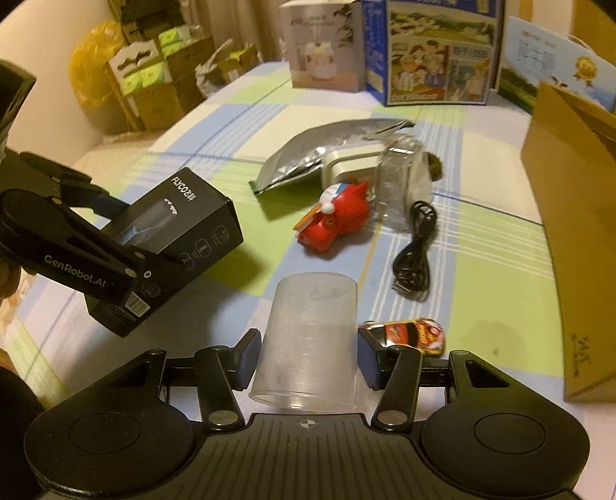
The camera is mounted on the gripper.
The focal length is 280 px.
> What distance separates the spot at (466, 231) from the camera? I need it in cm.
approx. 25.0 cm
> What's the distance to the spot at (290, 260) from the camera position? I need it in cm.
approx. 25.2 cm
> So how far away from us is the spot at (218, 157) in this picture? I need it in cm.
approx. 37.4 cm
> What's the distance from my viewpoint to the spot at (265, 246)? I need it in cm.
approx. 26.5 cm
> the spot at (116, 203) further than 40 cm from cam
no
